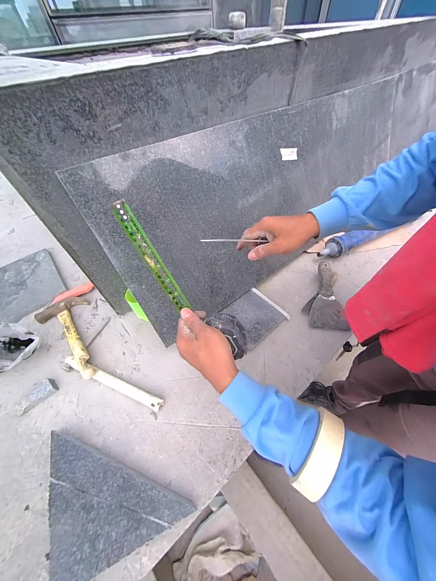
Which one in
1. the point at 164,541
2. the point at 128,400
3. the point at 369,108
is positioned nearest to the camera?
the point at 164,541

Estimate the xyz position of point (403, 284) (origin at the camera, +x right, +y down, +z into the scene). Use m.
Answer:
(0.190, -0.007, 0.213)

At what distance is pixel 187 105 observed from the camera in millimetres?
367

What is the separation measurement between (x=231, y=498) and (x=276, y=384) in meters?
0.558

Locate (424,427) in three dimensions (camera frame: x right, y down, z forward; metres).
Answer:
(0.406, 0.269, 0.410)

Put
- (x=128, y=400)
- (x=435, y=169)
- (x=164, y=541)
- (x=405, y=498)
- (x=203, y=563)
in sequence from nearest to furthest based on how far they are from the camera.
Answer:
(x=405, y=498) < (x=435, y=169) < (x=164, y=541) < (x=128, y=400) < (x=203, y=563)

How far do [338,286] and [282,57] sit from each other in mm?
542

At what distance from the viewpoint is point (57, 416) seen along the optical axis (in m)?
0.430

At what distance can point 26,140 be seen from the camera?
269 mm

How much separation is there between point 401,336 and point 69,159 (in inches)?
20.09

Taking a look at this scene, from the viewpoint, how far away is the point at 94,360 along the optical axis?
19.49 inches

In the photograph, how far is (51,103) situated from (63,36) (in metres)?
2.154

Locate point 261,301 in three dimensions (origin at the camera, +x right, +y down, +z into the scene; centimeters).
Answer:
(11.4, 2.8, 54.9)

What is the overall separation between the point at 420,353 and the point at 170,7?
2.815m

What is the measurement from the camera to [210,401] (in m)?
0.430

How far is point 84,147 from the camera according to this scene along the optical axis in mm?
309

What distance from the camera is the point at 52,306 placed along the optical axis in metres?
0.569

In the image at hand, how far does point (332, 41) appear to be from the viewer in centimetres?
48.8

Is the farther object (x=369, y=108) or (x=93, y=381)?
(x=369, y=108)

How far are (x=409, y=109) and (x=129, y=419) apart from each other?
1.444 meters

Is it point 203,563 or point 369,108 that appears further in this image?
point 203,563

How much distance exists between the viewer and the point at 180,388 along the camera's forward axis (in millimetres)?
448

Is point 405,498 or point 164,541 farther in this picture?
point 164,541
